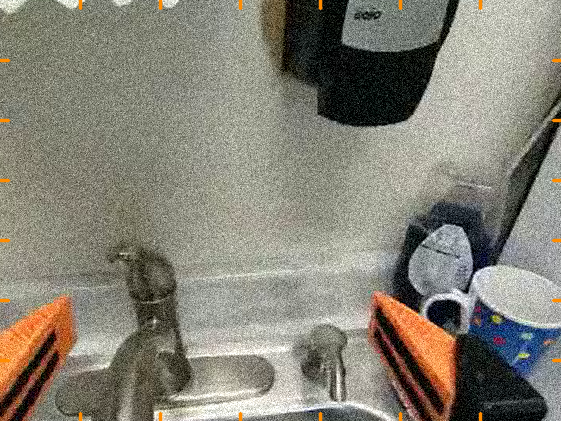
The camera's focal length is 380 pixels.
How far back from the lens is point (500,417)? 117 millimeters
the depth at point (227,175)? 431 millimeters
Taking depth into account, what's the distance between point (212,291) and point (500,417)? 403 millimeters
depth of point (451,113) 457 millimeters
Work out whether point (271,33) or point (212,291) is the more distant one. Point (212,291)
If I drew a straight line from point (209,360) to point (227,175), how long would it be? 235 millimeters
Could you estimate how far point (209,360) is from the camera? 463 millimeters
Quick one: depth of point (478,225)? 447 millimeters
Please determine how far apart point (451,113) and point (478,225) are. 127 millimeters
